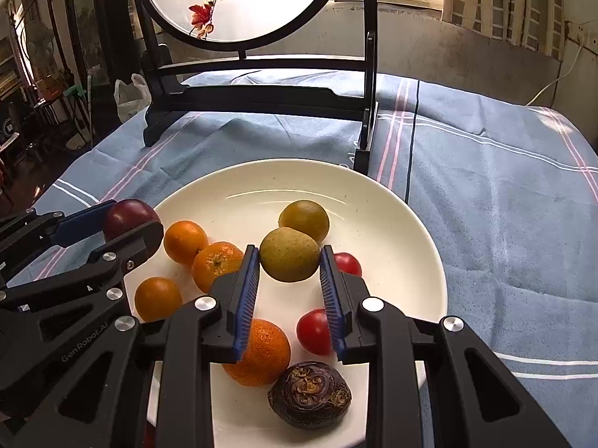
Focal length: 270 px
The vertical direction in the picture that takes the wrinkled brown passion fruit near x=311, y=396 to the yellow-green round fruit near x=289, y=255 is up.
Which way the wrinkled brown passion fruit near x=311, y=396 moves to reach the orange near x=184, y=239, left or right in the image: left.
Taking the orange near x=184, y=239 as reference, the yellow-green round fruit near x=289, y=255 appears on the right side in the photo.
